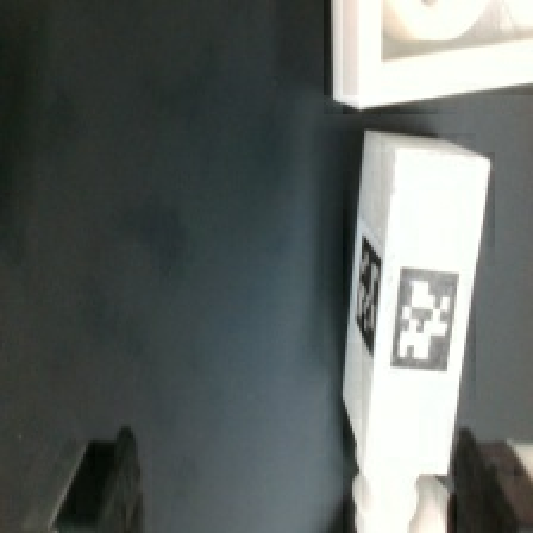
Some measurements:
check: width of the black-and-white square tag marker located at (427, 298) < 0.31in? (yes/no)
No
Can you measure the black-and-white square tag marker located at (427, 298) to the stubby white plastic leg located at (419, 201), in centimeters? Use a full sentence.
Going straight from the black-and-white square tag marker located at (427, 298) to the stubby white plastic leg located at (419, 201) covers 1.9cm.
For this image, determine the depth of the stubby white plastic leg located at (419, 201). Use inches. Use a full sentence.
The distance from the camera to the stubby white plastic leg located at (419, 201) is 4.6in.
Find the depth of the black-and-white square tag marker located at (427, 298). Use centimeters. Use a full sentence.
Along the camera's viewing axis, the black-and-white square tag marker located at (427, 298) is 12.4cm out.
